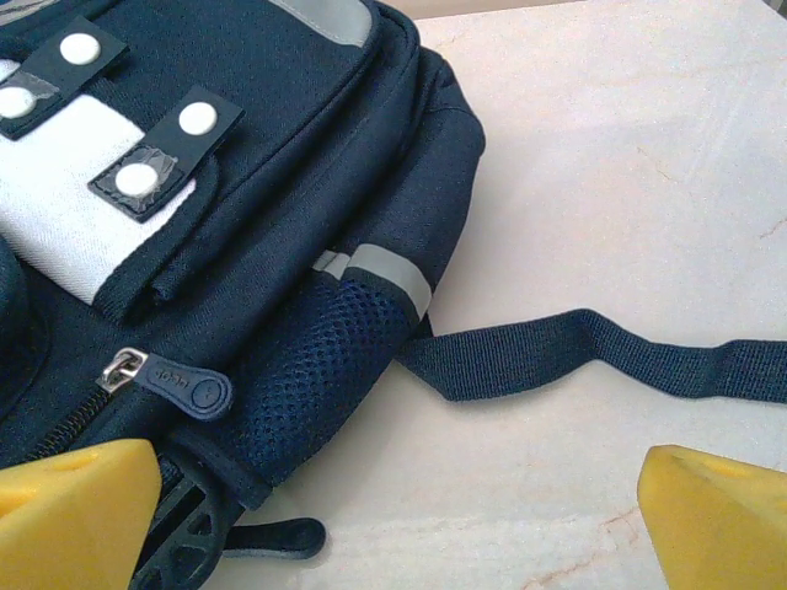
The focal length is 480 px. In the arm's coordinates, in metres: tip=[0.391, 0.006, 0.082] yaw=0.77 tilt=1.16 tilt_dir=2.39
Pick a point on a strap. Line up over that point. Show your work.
Strap: at (498, 361)
Spot straight below the gripper: (417, 549)
Error right in the image ≈ 0.031 m
Error up in the image ≈ 0.059 m
Image right, in the arm's axes = (cos(yaw), sin(yaw)) = (cos(0.77), sin(0.77)) = (0.718, 0.696)
Image up, in the arm's axes = (-sin(yaw), cos(yaw)) = (-0.696, 0.718)
Move = error right × image right + error up × image up = 0.031 × (0.718, 0.696) + 0.059 × (-0.696, 0.718) = (-0.019, 0.064) m
New position = tip + move = (0.391, 0.006) + (-0.019, 0.064) = (0.372, 0.070) m
Length of the move = √((-0.019)² + 0.064²) = 0.067 m
Already lined up (within 0.02 m)? 0.067 ≥ 0.02, so no
